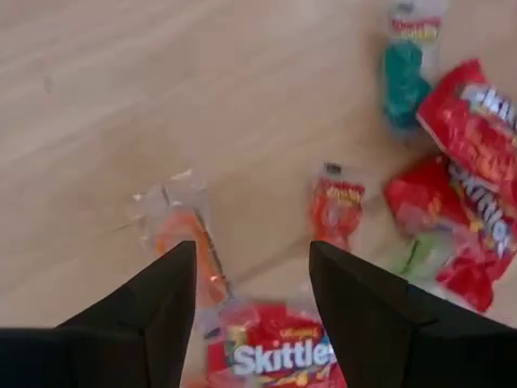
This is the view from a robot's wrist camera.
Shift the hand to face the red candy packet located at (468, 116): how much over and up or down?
Shift it 4.4 inches right and 1.3 inches up.
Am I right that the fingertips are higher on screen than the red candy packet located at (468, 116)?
No.
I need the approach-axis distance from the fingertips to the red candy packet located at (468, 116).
Roughly 3.1 inches.
